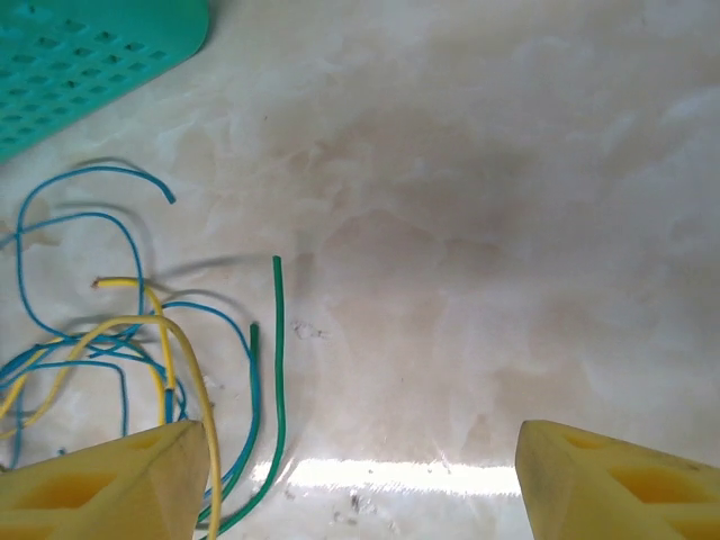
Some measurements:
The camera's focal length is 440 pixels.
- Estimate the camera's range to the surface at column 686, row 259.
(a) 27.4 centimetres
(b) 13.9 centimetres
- (b) 13.9 centimetres
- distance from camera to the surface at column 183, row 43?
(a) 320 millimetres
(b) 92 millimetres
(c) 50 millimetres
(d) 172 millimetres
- (d) 172 millimetres
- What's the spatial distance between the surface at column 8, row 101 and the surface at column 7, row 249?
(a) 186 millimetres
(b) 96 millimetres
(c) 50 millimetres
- (b) 96 millimetres
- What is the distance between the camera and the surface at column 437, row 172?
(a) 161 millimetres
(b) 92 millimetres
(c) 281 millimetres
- (a) 161 millimetres
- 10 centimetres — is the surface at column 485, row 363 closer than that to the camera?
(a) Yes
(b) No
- (b) No
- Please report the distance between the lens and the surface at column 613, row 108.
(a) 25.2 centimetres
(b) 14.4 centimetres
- (b) 14.4 centimetres
